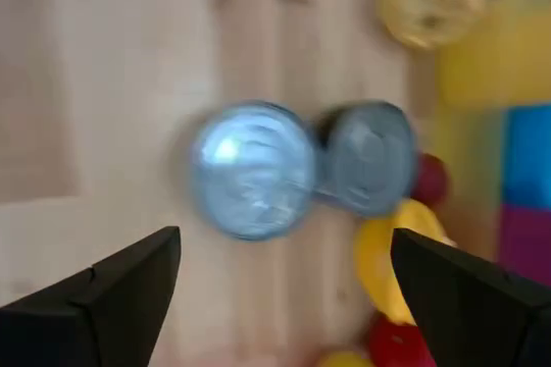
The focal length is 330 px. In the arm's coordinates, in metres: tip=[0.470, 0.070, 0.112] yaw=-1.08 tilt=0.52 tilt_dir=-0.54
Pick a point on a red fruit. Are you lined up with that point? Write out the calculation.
Red fruit: pixel (431, 185)
Going straight down, the gripper lands at: (201, 201)
Offset right in the picture ≈ 0.187 m
Offset up in the picture ≈ 0.003 m
Picture right, in the arm's axes = (cos(yaw), sin(yaw)) = (cos(-1.08), sin(-1.08)) = (0.471, -0.882)
Picture up, in the arm's axes = (-sin(yaw), cos(yaw)) = (0.882, 0.471)
Move = offset right × picture right + offset up × picture up = 0.187 × (0.471, -0.882) + 0.003 × (0.882, 0.471) = (0.091, -0.164) m
Target = tip + move = (0.470, 0.070) + (0.091, -0.164) = (0.561, -0.094) m
Distance to move = √(0.091² + (-0.164)²) = 0.188 m
Lined up (within 0.02 m)? 0.188 ≥ 0.02, so no
